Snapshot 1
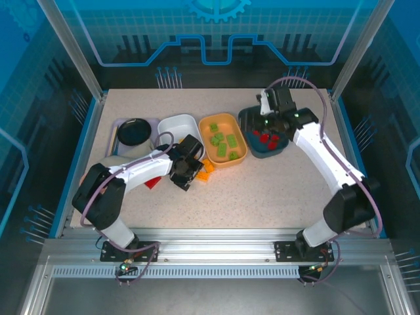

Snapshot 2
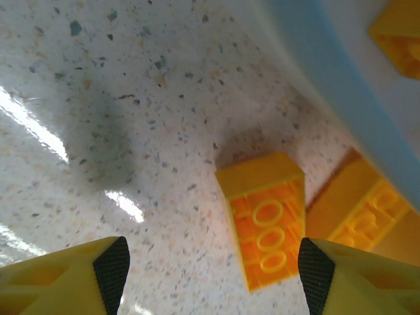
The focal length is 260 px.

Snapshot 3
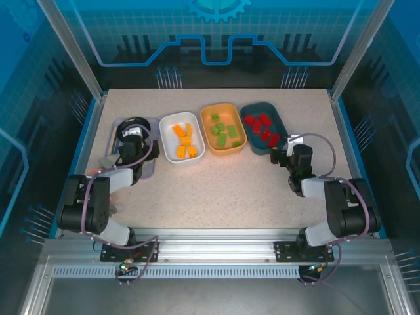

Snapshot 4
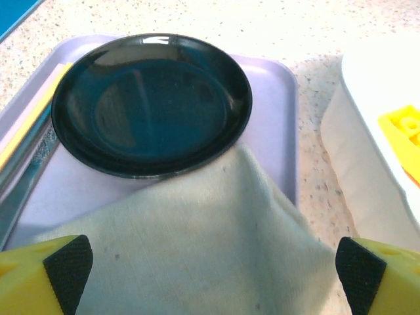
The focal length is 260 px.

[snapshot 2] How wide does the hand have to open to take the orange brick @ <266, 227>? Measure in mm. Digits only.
32
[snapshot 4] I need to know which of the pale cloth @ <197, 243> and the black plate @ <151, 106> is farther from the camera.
black plate
